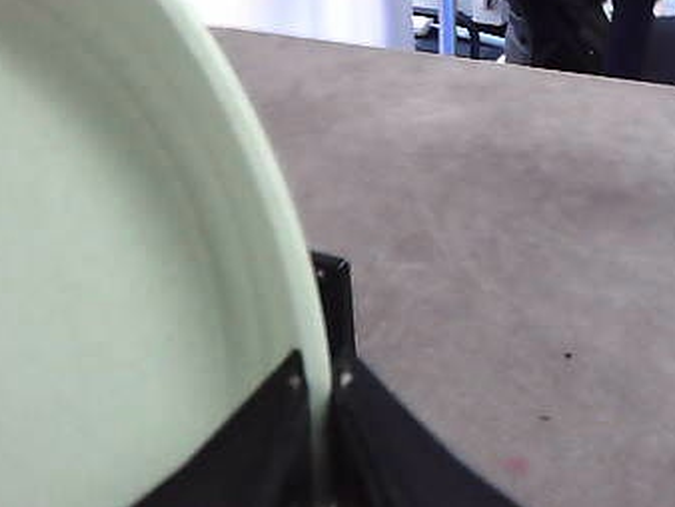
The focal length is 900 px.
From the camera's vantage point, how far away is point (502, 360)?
0.53 m

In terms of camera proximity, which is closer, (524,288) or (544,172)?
(524,288)

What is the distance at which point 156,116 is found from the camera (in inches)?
5.64

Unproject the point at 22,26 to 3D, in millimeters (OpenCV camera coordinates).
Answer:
(-52, -38, 148)

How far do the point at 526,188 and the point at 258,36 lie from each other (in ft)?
1.34

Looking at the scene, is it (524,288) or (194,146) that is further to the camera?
(524,288)

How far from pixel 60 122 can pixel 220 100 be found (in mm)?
44

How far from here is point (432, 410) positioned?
1.640 feet

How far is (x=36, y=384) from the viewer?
6.39 inches

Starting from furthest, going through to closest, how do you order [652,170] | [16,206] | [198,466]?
[652,170], [16,206], [198,466]

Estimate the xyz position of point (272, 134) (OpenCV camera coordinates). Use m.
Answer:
(-0.056, -0.103, 0.779)

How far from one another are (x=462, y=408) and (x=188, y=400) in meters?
0.36

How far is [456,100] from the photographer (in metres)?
0.81

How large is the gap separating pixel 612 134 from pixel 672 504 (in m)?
0.37

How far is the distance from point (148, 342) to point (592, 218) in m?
0.53

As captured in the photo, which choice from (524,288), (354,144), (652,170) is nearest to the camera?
(524,288)

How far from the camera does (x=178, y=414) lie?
0.16m

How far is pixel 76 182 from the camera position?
0.15 metres

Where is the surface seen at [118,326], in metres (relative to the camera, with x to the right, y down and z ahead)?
(-0.038, 0.013, 0.157)

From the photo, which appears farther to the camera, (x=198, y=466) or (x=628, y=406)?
(x=628, y=406)

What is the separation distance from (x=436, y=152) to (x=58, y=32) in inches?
23.72

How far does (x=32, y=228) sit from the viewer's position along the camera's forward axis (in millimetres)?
157

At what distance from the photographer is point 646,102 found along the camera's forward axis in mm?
781
